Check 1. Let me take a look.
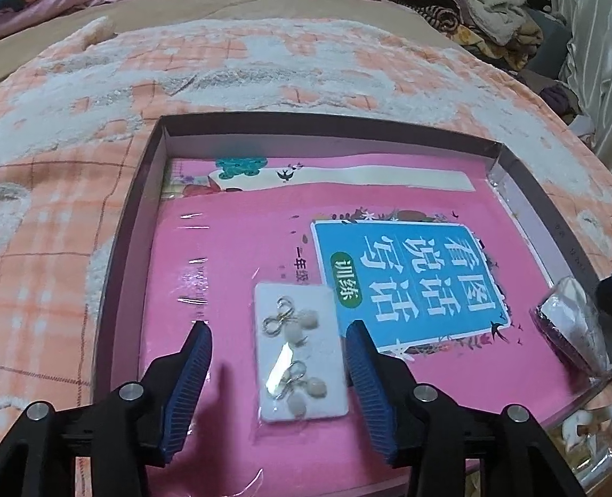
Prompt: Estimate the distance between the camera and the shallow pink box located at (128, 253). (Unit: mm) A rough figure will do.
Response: 139 millimeters

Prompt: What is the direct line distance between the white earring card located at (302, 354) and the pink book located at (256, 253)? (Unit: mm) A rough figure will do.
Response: 67 millimeters

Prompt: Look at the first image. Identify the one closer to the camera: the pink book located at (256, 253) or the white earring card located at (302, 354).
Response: the white earring card

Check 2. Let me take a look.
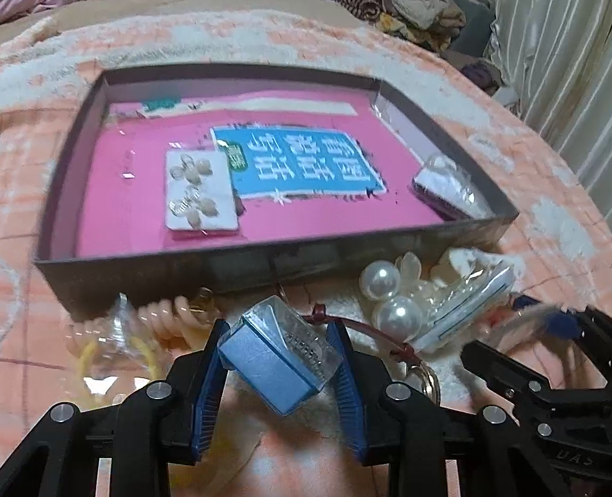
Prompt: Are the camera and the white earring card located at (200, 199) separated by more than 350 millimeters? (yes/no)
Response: no

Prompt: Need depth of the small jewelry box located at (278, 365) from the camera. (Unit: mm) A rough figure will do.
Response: 84 millimeters

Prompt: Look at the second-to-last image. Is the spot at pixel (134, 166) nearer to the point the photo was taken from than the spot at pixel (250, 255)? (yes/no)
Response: no

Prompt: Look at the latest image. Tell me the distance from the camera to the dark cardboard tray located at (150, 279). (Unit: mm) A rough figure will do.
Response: 124 millimeters

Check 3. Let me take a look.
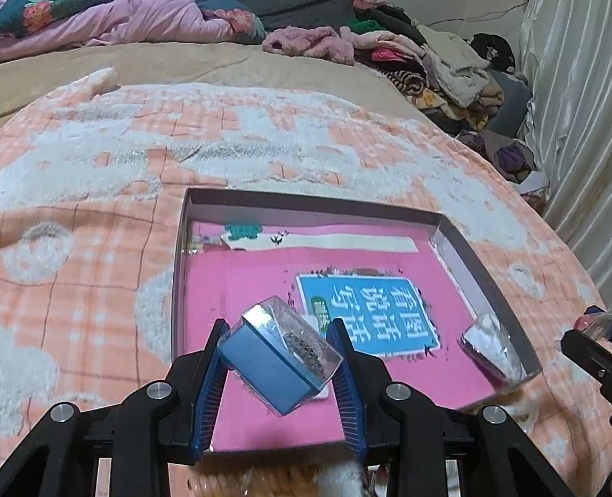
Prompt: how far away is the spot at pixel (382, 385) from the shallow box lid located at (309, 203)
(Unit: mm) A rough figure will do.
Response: 264 millimeters

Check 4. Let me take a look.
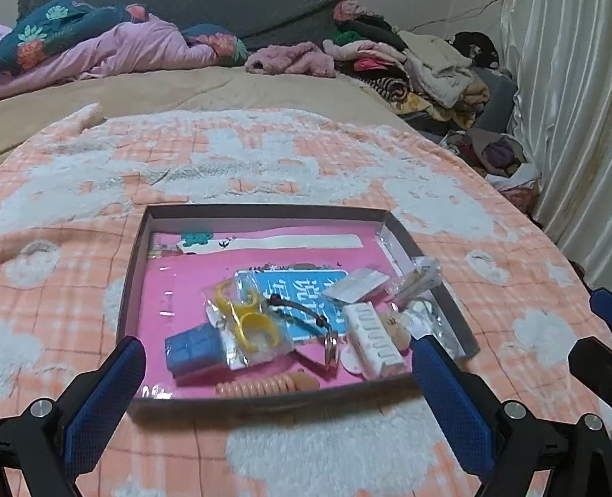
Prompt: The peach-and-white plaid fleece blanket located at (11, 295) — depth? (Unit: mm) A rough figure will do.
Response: 238 millimeters

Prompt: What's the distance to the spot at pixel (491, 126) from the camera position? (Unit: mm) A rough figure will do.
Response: 1662 millimeters

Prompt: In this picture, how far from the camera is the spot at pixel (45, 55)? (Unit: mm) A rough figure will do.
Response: 851 millimeters

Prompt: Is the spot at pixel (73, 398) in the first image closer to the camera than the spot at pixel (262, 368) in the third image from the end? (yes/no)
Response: no

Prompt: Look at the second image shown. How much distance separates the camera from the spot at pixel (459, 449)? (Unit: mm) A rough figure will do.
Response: 61 millimeters

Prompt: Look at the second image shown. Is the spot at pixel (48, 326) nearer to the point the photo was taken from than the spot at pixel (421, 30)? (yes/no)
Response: yes

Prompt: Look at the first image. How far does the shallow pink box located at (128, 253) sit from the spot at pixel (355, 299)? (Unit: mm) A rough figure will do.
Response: 116 millimeters

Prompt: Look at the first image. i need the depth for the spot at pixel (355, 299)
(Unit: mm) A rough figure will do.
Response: 169 millimeters

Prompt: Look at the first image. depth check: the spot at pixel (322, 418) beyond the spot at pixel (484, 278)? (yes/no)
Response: no

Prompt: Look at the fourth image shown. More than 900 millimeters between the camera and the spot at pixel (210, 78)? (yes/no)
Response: yes

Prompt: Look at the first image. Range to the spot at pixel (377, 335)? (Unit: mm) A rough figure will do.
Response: 159 millimeters

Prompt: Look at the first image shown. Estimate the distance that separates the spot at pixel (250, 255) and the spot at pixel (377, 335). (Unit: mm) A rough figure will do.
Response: 80 millimeters

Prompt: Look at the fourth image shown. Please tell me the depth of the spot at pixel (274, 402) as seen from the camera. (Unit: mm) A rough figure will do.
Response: 207 millimeters

